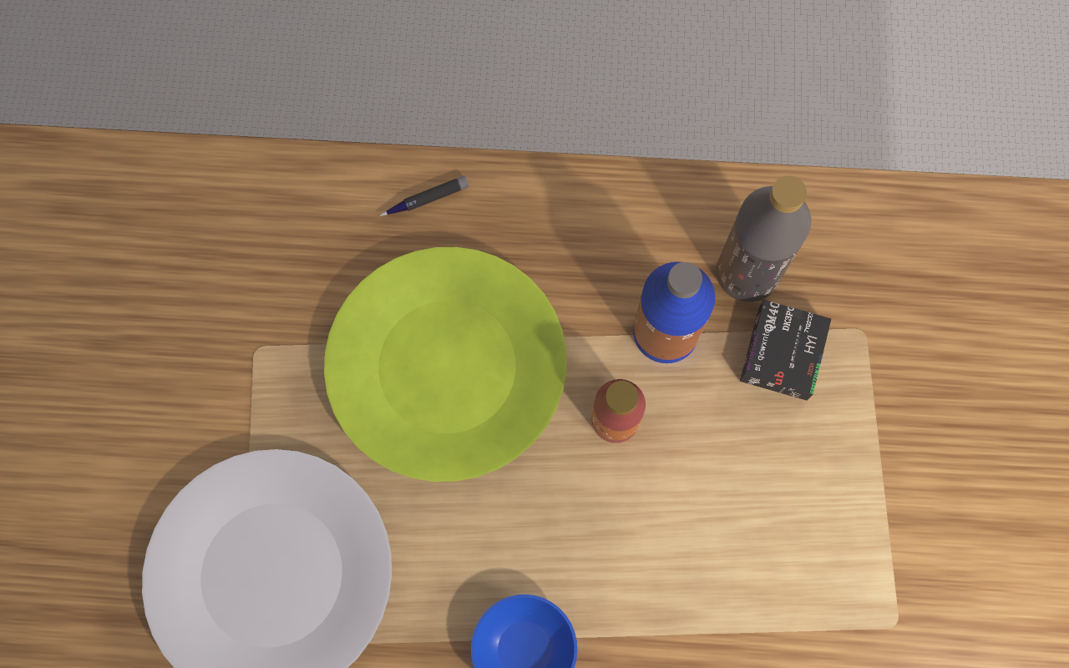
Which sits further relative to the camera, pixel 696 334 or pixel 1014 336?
pixel 1014 336

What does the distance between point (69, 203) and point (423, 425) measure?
46.0 cm

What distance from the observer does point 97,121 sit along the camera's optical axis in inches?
87.20

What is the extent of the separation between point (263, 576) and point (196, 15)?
1.51 metres

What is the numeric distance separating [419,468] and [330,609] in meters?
0.16

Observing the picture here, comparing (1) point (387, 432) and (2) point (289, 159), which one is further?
(2) point (289, 159)

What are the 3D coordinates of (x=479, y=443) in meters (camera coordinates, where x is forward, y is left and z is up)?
(1.142, 0.055, -0.110)

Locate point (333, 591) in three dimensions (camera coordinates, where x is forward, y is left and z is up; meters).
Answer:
(1.109, 0.195, -0.250)

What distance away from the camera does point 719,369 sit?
1172 mm

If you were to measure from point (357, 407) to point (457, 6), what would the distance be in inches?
52.89

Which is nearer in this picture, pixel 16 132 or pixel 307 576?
pixel 307 576

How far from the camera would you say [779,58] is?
7.345ft

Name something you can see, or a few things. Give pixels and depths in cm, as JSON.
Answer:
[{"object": "marker", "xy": [429, 195], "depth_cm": 121.5}, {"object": "plate", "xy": [267, 566], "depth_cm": 111.7}]

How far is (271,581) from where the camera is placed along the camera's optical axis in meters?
1.11

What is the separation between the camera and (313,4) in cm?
228.2

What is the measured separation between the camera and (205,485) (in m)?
1.12

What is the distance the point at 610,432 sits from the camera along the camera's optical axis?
1104 millimetres

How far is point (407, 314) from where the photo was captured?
1.19 meters
